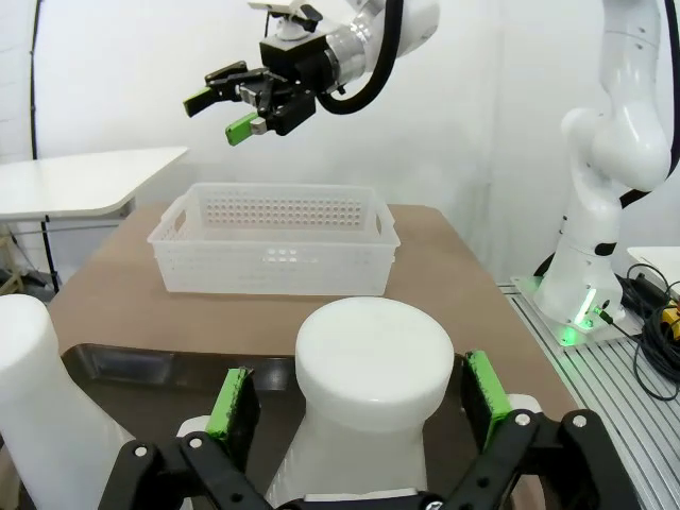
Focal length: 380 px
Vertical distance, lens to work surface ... 0.26 m
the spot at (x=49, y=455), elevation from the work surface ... 0.12 m
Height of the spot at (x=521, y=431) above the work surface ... 0.17 m
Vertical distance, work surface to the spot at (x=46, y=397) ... 0.15 m
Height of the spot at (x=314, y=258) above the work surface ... 0.06 m
